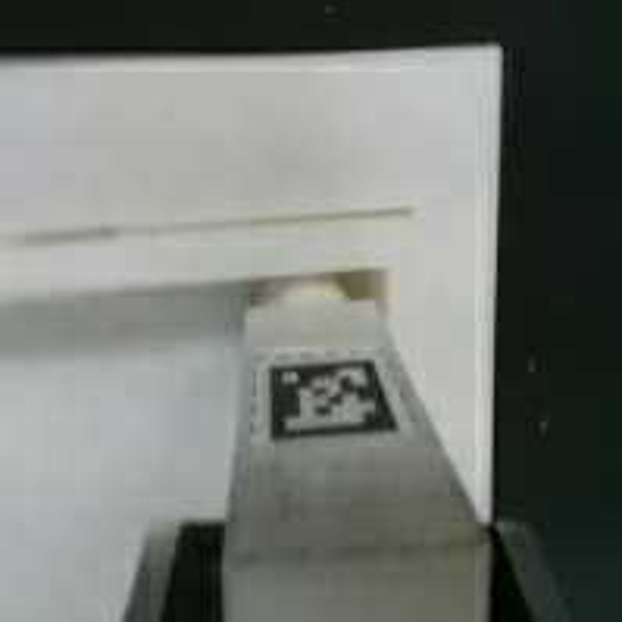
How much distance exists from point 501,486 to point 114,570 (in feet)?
0.401

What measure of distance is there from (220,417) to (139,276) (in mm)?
42

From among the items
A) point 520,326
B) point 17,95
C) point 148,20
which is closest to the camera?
point 17,95

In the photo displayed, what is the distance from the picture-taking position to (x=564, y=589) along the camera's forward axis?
0.168 metres

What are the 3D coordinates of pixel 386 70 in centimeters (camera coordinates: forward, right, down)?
(11.3, 1.7, -3.1)

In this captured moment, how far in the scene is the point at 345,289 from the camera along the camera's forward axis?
0.120 meters

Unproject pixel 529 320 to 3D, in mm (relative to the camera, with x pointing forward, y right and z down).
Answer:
(155, 68, 2)

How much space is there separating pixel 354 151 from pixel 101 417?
0.281 ft

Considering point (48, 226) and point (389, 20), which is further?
point (389, 20)

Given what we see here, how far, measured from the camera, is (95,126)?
0.108 m

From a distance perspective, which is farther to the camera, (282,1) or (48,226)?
(282,1)

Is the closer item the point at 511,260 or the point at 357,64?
the point at 357,64

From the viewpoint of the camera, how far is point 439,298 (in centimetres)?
12.1

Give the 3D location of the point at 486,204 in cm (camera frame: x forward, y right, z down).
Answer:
(11.9, 4.2, -1.4)

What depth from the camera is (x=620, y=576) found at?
0.170 meters

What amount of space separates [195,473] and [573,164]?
125mm

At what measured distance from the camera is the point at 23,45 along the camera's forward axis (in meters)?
0.131

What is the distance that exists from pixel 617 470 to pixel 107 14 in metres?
0.175

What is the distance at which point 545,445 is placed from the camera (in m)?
0.161

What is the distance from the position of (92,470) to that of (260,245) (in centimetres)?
7.0

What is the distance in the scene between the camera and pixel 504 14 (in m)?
0.141

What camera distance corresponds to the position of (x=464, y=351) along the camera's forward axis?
0.403 feet

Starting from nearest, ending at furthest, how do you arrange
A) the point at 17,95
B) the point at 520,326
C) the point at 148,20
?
the point at 17,95
the point at 148,20
the point at 520,326
